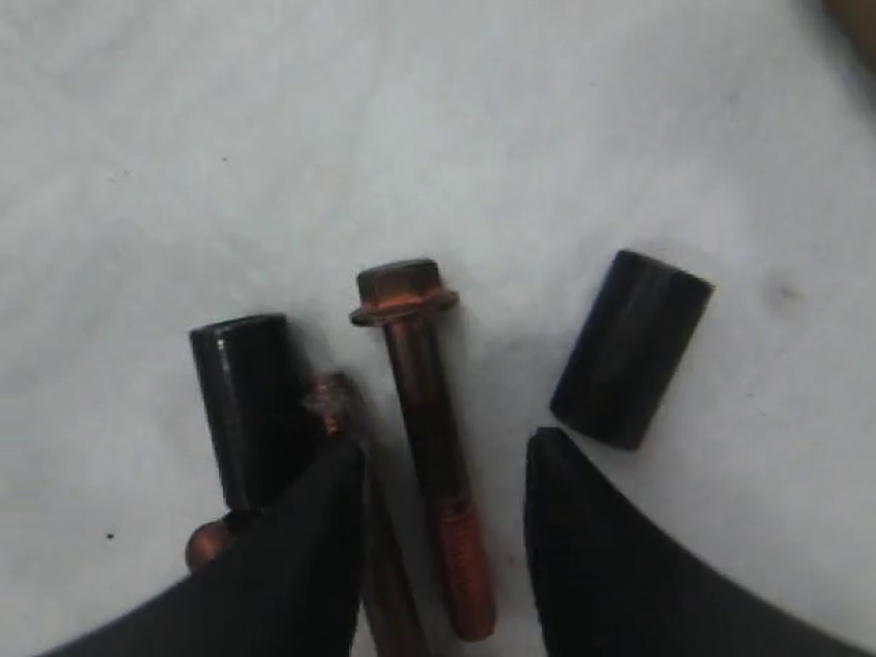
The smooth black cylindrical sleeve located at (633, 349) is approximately 1.8 centimetres in width.
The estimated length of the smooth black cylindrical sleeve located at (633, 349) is 3.4 centimetres.
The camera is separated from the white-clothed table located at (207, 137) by 13.1 centimetres.
